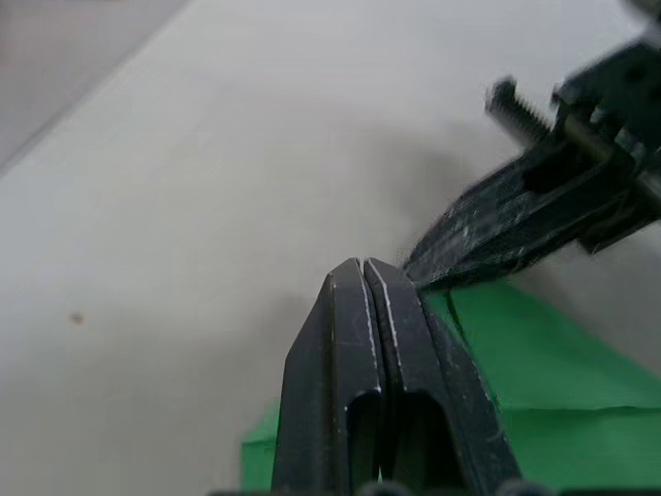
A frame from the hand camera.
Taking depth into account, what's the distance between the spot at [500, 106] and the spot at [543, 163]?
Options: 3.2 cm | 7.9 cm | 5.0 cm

5.0 cm

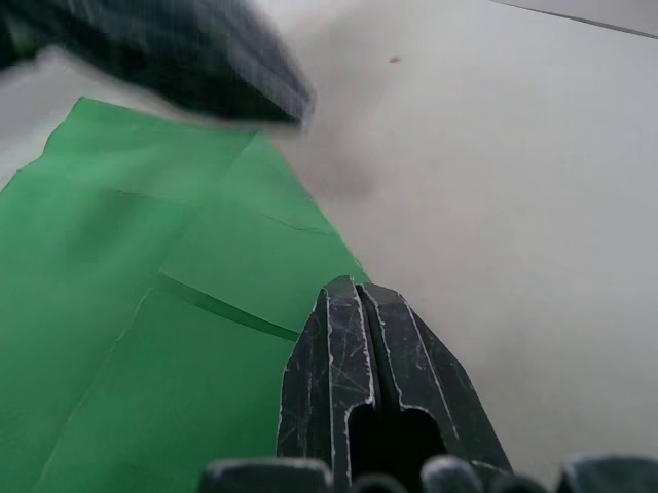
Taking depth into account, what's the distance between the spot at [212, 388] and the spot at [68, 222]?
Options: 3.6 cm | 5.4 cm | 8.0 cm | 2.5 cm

8.0 cm

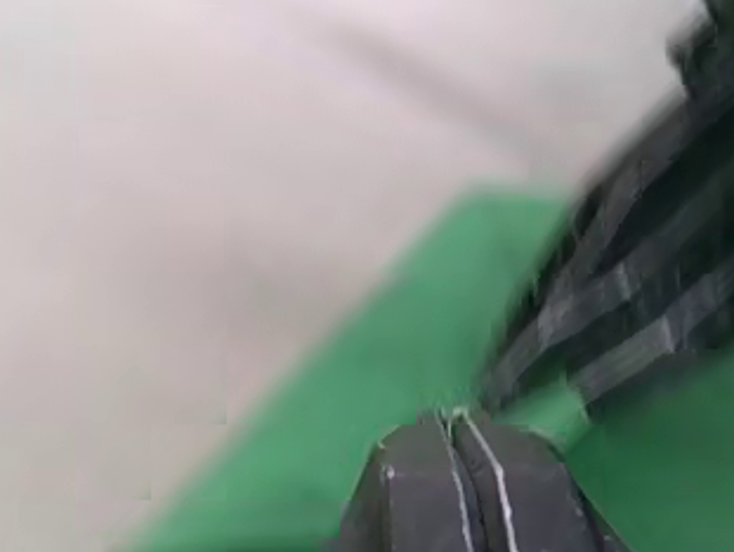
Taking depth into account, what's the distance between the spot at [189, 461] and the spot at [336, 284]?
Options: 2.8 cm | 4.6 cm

4.6 cm

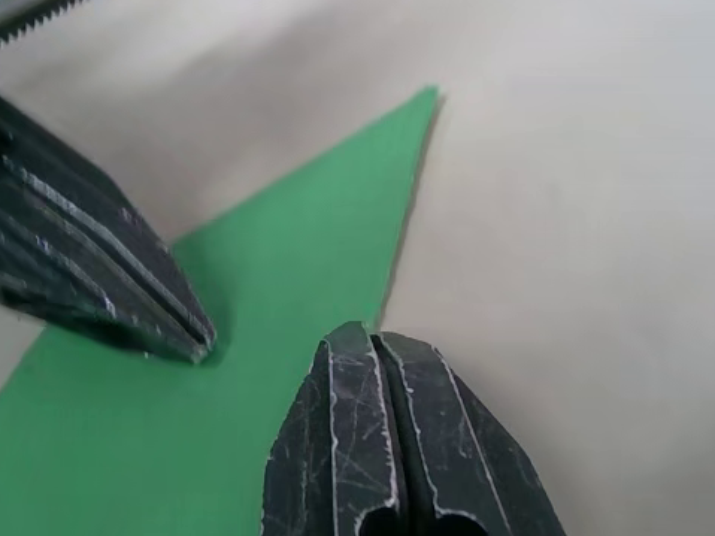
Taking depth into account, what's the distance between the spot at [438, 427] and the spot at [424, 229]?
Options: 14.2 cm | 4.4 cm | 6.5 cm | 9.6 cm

6.5 cm

